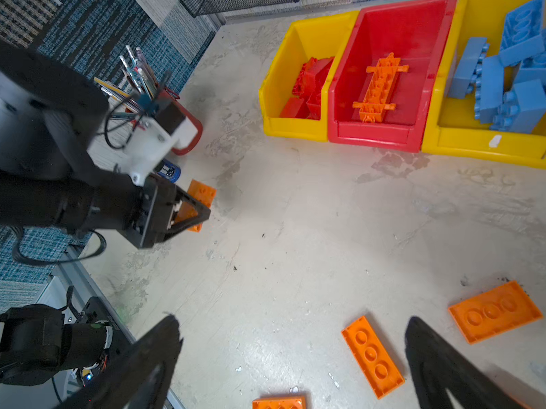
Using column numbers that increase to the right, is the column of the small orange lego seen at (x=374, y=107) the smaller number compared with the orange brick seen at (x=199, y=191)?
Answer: no
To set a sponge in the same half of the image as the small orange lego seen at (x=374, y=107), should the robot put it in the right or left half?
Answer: right
